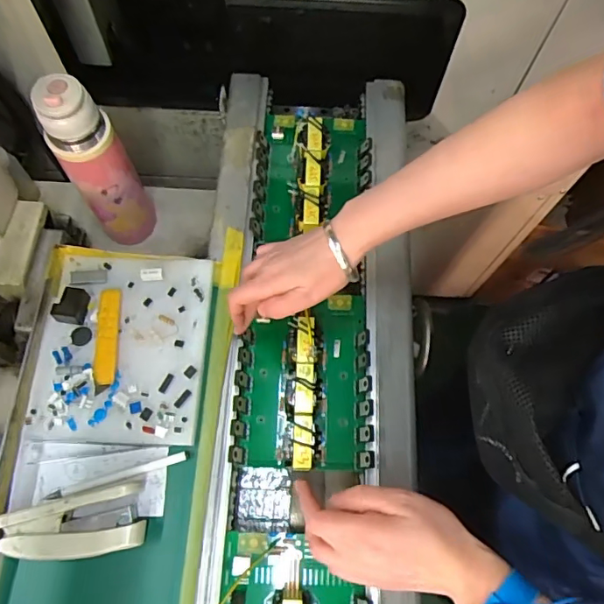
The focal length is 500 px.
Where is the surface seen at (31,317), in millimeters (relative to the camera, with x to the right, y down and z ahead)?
(-304, 17, 568)

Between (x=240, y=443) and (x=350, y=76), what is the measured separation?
76.0cm

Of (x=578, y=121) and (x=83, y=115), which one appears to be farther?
(x=83, y=115)

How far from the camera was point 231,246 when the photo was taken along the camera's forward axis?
549mm

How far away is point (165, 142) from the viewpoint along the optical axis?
76.2cm

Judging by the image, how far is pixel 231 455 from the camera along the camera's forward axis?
454mm

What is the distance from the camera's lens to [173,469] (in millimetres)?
460

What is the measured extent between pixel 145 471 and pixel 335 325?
0.755 feet

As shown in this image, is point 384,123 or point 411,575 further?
point 384,123

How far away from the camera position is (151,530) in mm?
444

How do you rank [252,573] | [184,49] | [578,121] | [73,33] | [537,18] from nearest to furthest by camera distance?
[578,121] → [252,573] → [537,18] → [73,33] → [184,49]

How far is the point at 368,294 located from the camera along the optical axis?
1.762 feet

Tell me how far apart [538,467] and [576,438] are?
39 millimetres

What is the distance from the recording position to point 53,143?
0.487 meters

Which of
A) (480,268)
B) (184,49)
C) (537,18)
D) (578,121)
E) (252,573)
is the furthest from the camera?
(480,268)

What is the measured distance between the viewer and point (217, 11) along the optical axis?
867 mm

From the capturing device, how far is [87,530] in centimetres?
42.2

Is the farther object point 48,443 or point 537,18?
point 537,18

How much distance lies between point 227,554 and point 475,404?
26.3 cm

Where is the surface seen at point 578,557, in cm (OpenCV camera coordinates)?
(21.1, 19.5, 38.5)

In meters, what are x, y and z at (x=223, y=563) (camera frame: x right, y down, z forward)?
(-0.069, 0.229, 0.442)

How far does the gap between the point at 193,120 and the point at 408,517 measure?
1.942ft

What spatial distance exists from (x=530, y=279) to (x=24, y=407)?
1.044 meters
